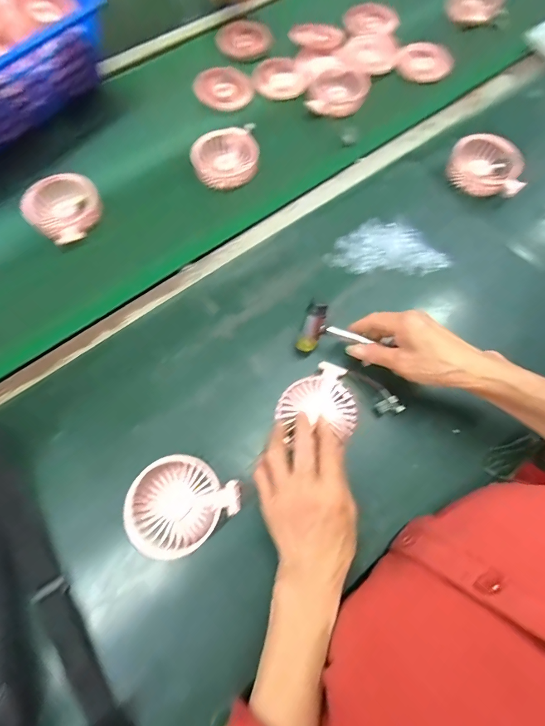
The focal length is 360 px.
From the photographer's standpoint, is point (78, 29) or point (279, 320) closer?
point (279, 320)

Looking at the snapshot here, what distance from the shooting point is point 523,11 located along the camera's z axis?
988 millimetres

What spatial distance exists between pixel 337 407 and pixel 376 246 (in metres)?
0.237

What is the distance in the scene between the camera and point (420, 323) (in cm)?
34.6

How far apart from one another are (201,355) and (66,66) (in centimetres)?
48.5

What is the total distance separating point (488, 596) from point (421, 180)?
1.713 feet

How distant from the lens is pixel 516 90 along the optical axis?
0.598 m

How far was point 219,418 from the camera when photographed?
410 millimetres

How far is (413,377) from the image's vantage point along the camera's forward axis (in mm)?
350

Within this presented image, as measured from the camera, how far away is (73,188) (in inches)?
18.84

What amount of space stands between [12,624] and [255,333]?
366mm

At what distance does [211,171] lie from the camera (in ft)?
1.705

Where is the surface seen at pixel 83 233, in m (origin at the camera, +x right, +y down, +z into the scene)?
(-0.253, -0.174, 0.475)

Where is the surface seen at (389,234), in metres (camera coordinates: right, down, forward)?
(0.159, -0.175, 0.485)

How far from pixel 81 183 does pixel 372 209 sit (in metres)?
0.410

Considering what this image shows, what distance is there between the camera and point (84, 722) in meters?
0.308

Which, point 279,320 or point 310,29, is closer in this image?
point 279,320

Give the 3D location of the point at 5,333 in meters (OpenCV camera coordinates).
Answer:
(-0.494, -0.055, 0.658)

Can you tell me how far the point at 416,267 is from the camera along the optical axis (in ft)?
1.573

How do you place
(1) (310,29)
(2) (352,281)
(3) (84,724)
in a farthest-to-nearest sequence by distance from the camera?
(1) (310,29)
(2) (352,281)
(3) (84,724)

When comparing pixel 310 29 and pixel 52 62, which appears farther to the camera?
pixel 310 29

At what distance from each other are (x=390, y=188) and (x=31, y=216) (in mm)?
499

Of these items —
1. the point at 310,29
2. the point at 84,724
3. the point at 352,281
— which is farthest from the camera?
the point at 310,29
